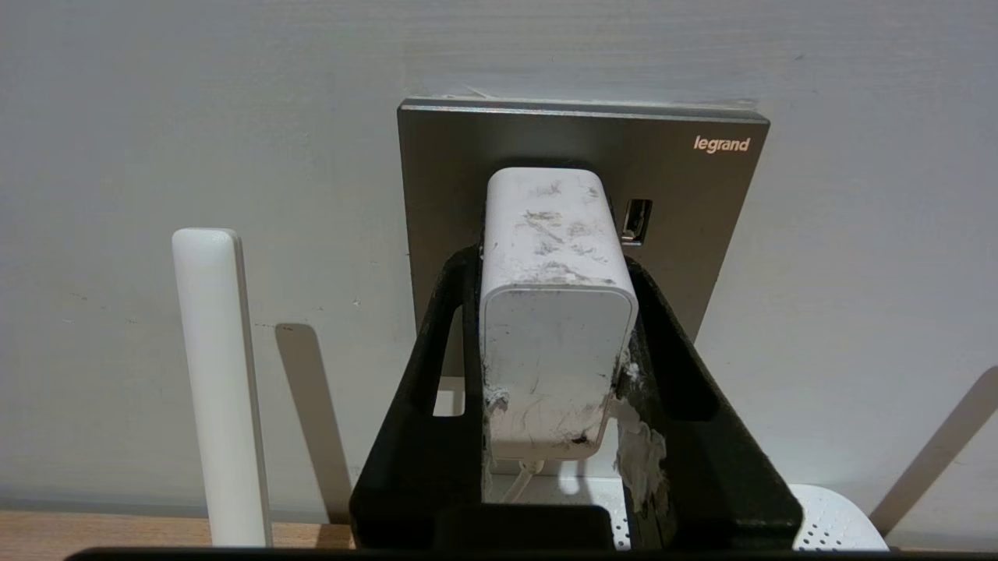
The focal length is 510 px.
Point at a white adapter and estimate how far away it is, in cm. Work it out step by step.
Pixel: (559, 301)
Endpoints: (479, 314), (636, 314)
Size in pixels = 636 - 479 = 157 px
Real size ≈ 2.9 cm
Distance = focal length · real size / size in pixels = 510 · 2.9 / 157 = 9.4 cm
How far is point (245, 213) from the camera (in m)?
0.146
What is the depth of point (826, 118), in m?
0.127
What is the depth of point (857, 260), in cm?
14.9
